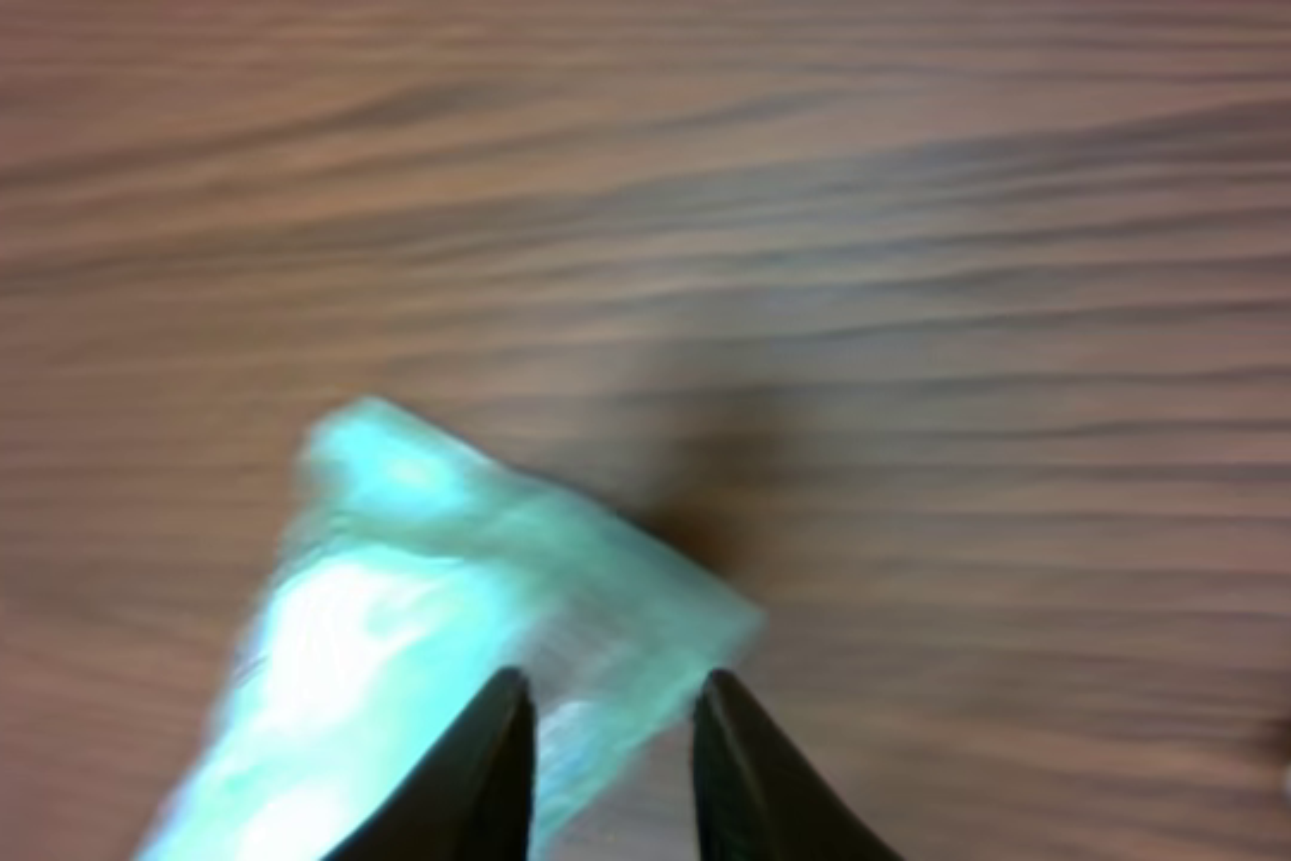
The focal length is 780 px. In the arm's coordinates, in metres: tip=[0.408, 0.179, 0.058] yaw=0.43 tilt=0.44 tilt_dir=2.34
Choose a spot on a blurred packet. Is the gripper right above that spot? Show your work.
Blurred packet: pixel (450, 625)
Where the gripper would land: (657, 595)
Offset right in the picture ≈ -0.042 m
Offset up in the picture ≈ -0.008 m
Picture right, in the arm's axes = (cos(yaw), sin(yaw)) = (cos(0.43), sin(0.43)) = (0.909, 0.417)
Picture up, in the arm's axes = (-sin(yaw), cos(yaw)) = (-0.417, 0.909)
Move = offset right × picture right + offset up × picture up = -0.042 × (0.909, 0.417) + (-0.008) × (-0.417, 0.909) = (-0.035, -0.025) m
Goal = tip + move = (0.408, 0.179) + (-0.035, -0.025) = (0.373, 0.154) m
Length of the move = √((-0.035)² + (-0.025)²) = 0.043 m
Lined up (within 0.02 m)? 0.043 ≥ 0.02, so no
